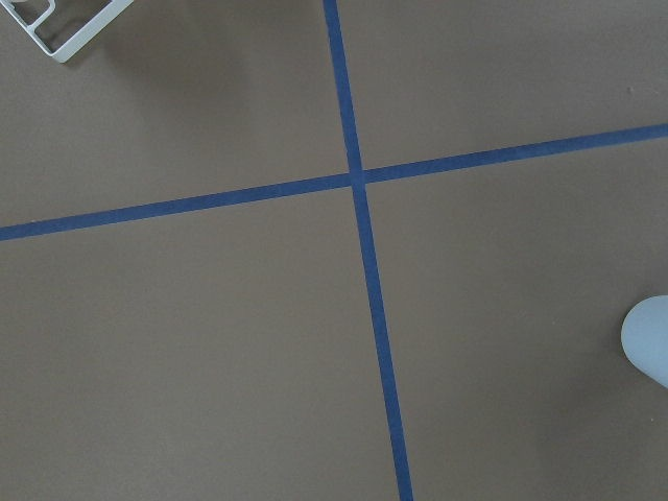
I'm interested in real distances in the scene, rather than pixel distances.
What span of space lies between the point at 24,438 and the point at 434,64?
1.362 feet

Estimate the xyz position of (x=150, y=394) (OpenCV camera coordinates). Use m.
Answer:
(-0.137, 0.105, 0.362)

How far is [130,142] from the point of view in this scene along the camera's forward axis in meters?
0.360

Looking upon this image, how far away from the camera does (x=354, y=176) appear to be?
356 mm

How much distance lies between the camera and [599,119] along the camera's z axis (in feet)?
1.156

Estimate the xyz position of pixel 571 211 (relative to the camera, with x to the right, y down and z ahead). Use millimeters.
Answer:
(173, -31, 353)

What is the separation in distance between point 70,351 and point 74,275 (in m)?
0.057

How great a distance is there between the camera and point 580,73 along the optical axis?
0.352 metres

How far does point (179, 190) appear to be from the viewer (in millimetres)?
360

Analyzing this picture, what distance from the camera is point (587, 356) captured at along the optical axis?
35.4cm

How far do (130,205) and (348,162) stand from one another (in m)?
0.164

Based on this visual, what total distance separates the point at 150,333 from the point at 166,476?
10.8 cm

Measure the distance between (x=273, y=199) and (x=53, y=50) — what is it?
19.9 cm

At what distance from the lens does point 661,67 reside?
0.351 meters

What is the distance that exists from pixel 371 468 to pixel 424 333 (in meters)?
0.107

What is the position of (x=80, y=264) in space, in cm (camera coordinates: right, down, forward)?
(-18.9, 0.8, 36.2)

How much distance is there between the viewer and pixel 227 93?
14.11 inches

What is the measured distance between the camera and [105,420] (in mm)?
363
